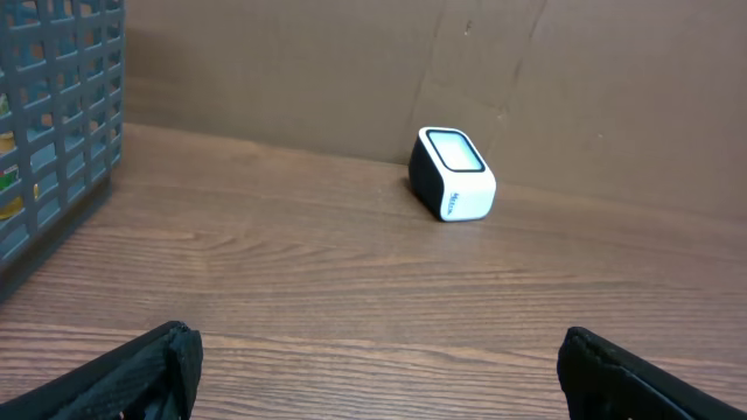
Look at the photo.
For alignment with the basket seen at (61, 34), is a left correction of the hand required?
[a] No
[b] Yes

b

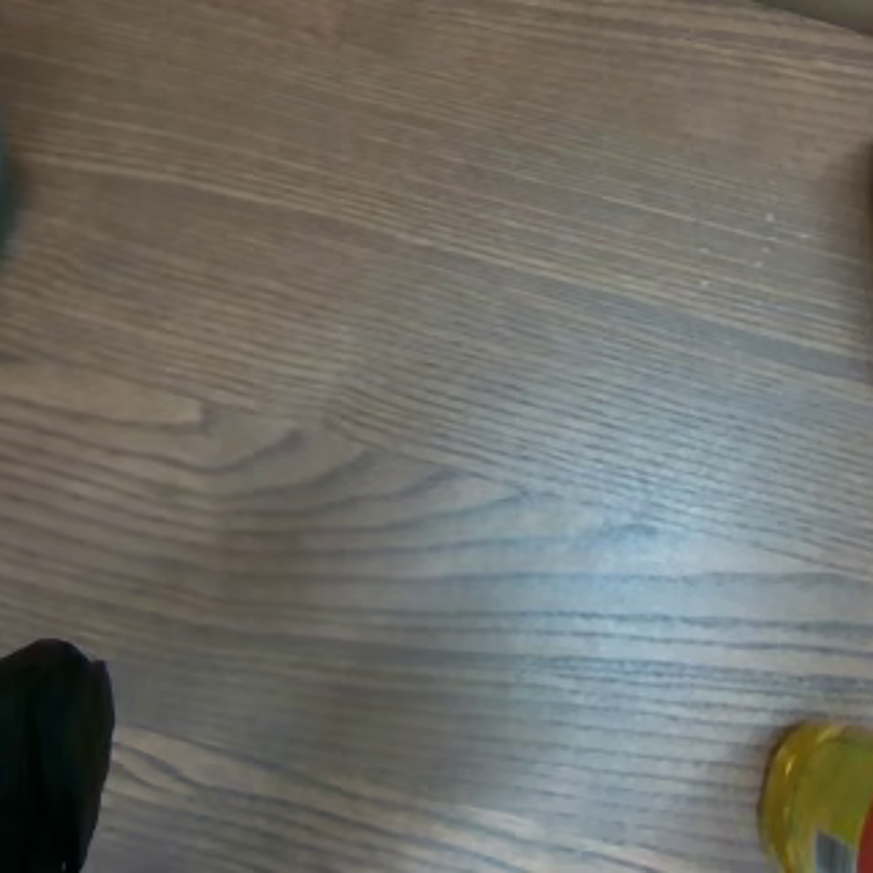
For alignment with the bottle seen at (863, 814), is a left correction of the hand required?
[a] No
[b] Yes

a

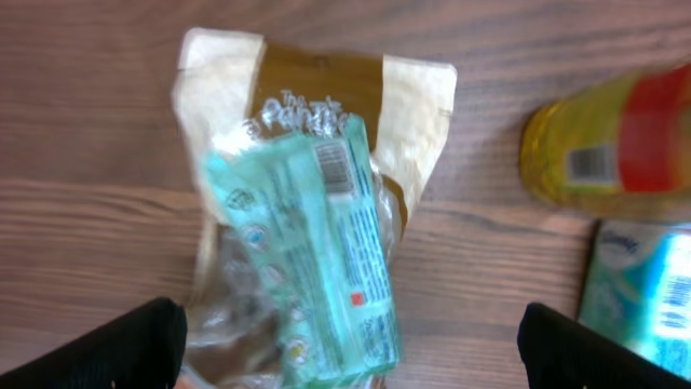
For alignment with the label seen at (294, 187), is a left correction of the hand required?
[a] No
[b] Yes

b

